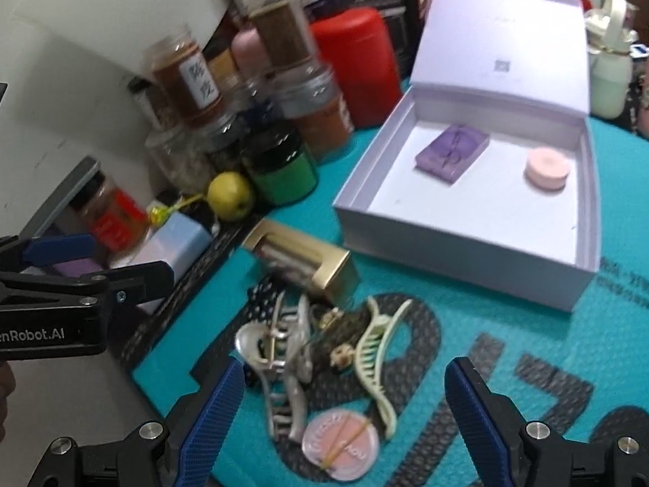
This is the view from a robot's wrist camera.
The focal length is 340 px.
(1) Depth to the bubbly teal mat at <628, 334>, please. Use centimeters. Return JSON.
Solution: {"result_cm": 21.3}
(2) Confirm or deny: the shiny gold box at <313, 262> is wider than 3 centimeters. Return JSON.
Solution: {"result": true}
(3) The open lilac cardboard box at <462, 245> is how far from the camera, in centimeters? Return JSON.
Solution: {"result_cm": 24.8}
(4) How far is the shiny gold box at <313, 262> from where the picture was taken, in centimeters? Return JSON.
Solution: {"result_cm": 27.5}
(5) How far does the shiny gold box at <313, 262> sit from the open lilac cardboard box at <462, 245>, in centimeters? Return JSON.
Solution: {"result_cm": 11.9}
